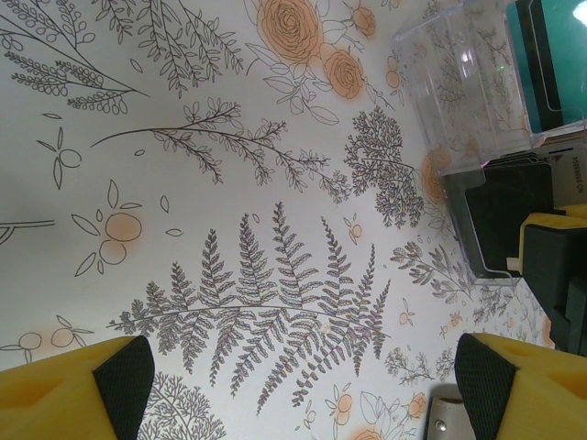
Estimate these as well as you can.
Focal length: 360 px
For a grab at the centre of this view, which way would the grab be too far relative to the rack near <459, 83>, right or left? left
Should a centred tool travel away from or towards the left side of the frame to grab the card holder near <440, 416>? away from
